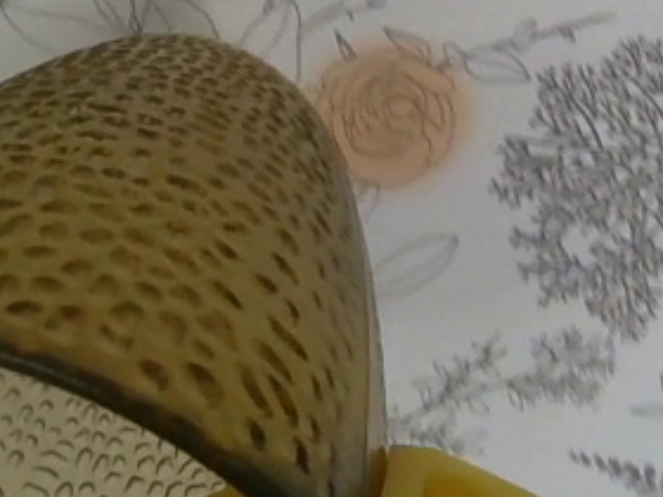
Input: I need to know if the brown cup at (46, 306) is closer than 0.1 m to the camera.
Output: Yep
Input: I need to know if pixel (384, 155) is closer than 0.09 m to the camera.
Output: Nope
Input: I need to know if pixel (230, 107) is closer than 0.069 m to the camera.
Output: Nope
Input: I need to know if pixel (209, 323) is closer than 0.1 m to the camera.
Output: Yep
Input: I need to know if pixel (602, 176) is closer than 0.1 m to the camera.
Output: Nope
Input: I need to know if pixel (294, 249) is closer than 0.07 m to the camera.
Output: Nope
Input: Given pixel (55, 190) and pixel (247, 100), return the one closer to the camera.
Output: pixel (55, 190)
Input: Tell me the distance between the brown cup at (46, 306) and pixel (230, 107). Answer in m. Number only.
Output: 0.052
